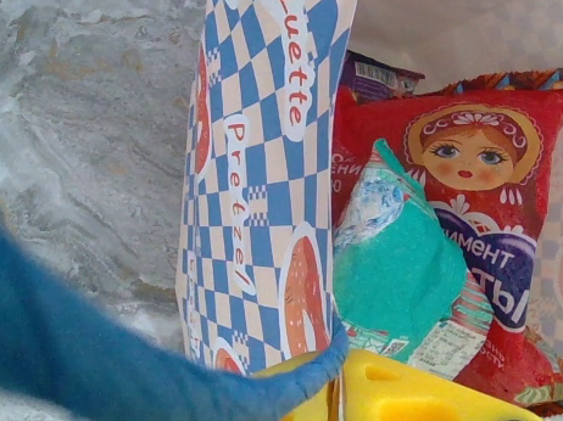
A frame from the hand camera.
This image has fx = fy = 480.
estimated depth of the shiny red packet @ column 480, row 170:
229mm.
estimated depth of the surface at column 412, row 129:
254mm.
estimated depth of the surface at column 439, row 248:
211mm.
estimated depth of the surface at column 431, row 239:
207mm.
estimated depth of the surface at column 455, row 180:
230mm.
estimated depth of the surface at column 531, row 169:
228mm.
